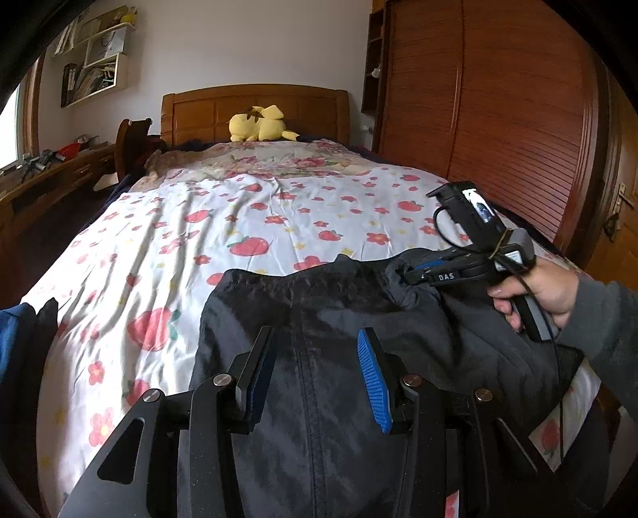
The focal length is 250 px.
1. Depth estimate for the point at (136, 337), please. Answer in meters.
0.223 meters.
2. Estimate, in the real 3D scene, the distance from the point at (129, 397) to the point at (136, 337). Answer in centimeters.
8.2 centimeters.
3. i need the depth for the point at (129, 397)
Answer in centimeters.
16.0 centimeters.
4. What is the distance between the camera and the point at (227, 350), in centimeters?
18.4 centimeters.
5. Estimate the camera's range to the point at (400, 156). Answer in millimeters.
1566 millimeters.
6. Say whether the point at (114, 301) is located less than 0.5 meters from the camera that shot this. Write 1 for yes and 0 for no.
1
